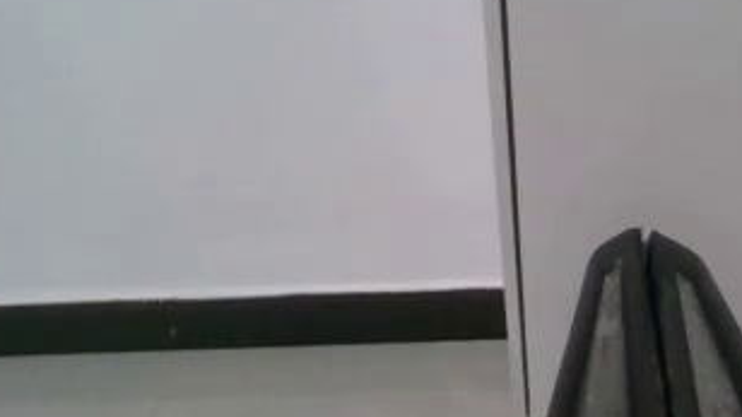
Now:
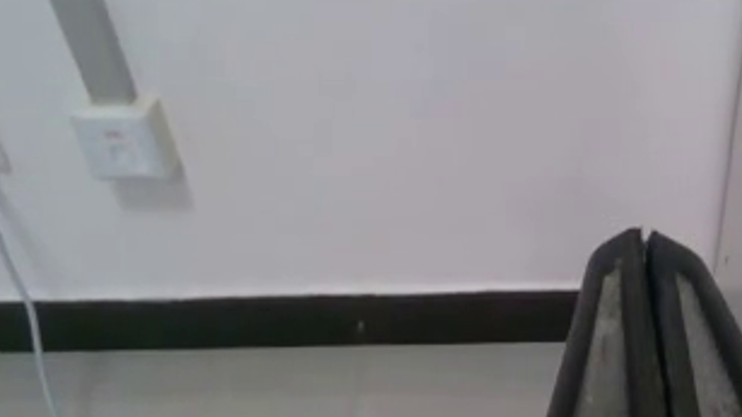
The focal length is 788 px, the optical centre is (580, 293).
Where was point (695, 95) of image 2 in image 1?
[456, 95]
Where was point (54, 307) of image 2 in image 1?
out of view
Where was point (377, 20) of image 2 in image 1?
[121, 27]
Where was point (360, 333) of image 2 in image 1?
[160, 338]
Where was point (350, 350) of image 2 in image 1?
[154, 355]
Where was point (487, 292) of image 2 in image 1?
[282, 296]
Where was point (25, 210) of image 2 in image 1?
out of view
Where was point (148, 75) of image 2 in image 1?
out of view
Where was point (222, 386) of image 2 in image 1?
[21, 393]
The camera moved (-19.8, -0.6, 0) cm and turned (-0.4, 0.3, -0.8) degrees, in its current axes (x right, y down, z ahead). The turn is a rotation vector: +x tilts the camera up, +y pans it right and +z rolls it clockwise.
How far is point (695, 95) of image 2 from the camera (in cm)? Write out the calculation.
Same point in image 1: (456, 95)
Lens distortion: small
With the camera's turn undone = (456, 95) rotated by (0.4, -0.3, 0.8) degrees = (454, 87)
Parallax in x = 454 - 695 = -241 px
Pixels from centre = 454 - 580 = -126 px
Depth = (focal length * move right - pixels from centre * move ahead) / parallax = (788 * (-19.8) - (-126) * 0) / (-241) = (-15602.4 - 0) / (-241) = -15602.4 / (-241) = 64.7 cm
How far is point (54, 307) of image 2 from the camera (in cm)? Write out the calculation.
Same point in image 1: out of view, so can't triangulate
Depth ≈ 71.6 cm
